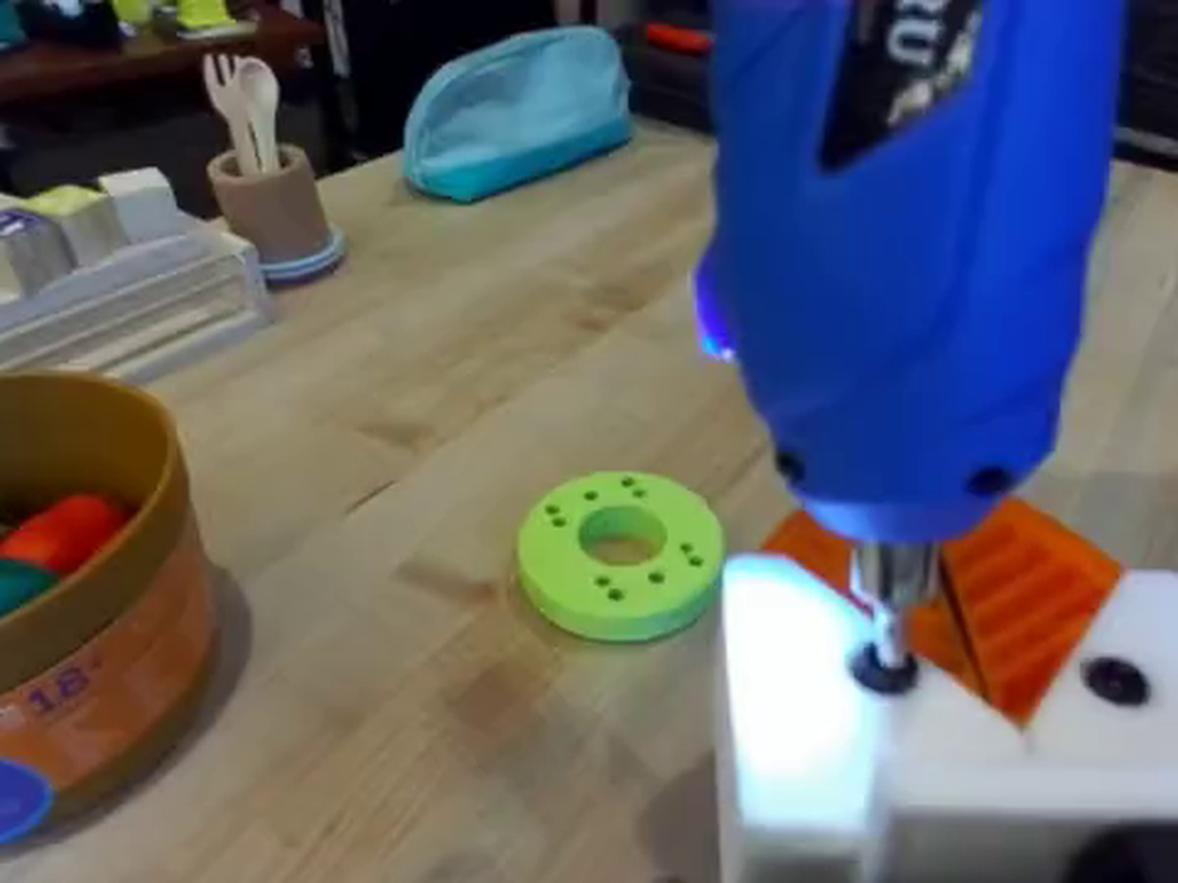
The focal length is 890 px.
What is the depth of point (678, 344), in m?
0.541
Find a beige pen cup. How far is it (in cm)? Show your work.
Location: (271, 204)
Edges: (224, 216), (314, 191)
Apparent size = sqrt((314 - 224)**2 + (216 - 191)**2) = 93 px
Physical size ~ 5.5 cm
Distance = focal length * physical size / apparent size = 890 * 5.5 / 93 = 52.6 cm
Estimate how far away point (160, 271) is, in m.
0.490
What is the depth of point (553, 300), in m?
0.576
